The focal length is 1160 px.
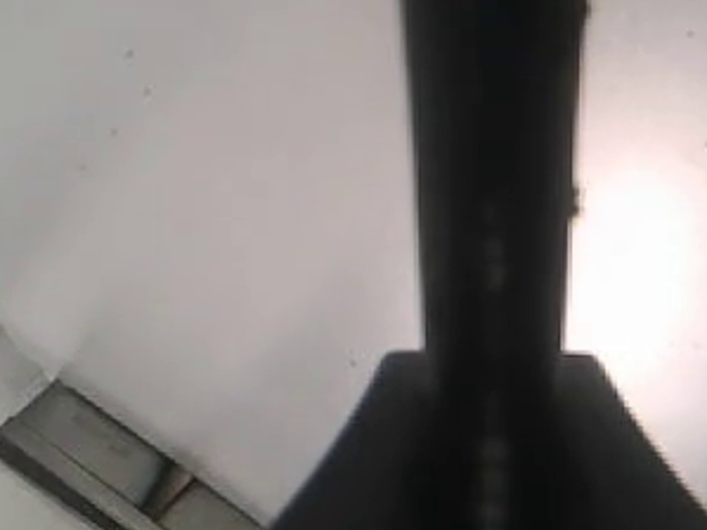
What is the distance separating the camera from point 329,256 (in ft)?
1.006

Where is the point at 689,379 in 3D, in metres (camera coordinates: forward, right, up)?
(0.234, 0.068, -0.023)

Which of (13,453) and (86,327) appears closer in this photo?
(86,327)

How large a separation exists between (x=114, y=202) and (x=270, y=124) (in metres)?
0.148

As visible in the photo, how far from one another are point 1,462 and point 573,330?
67.7 centimetres

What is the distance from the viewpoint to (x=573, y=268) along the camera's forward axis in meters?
0.224

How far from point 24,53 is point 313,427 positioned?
0.211 m

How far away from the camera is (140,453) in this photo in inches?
33.29

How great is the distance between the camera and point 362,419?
0.100m

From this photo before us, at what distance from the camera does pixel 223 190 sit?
0.316m

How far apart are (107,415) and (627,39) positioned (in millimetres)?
735

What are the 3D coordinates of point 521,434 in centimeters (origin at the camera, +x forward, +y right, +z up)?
(9.6, 1.4, -1.4)

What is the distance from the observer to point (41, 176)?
428 mm

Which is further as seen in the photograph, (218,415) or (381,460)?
(218,415)

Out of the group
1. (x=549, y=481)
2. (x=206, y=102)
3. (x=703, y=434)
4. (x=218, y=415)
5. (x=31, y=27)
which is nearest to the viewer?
(x=549, y=481)

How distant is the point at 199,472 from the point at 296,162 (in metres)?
0.549

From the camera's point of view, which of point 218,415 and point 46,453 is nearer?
point 218,415

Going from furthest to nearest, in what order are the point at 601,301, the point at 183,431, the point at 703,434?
the point at 183,431 → the point at 703,434 → the point at 601,301

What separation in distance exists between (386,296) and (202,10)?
0.100 meters

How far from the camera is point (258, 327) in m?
0.411

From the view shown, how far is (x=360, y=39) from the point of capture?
205mm

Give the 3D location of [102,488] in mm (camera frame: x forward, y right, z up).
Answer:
(841, -167, -149)

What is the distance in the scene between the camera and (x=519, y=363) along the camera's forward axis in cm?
10.6
